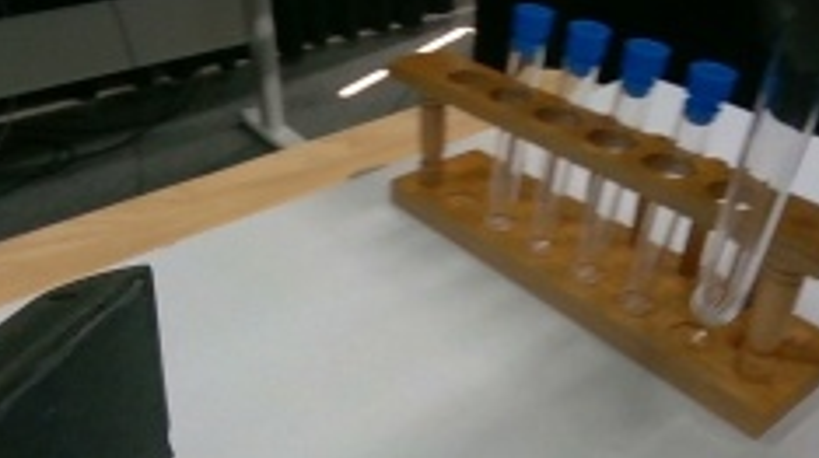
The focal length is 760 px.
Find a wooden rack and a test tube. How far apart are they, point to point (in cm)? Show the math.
Wooden rack: at (754, 365), depth ≈ 30.2 cm
Test tube: at (530, 15), depth ≈ 33.6 cm
Offset in the image plane ≈ 17.3 cm
Depth offset = 33.6 - 30.2 = 3.4 cm
Total distance = √(offset in the image plane² + depth offset²) = √(17.3² + 3.4²) = 17.6 cm
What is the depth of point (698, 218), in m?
0.28
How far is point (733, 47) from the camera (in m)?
1.11
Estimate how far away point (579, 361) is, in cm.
33.5
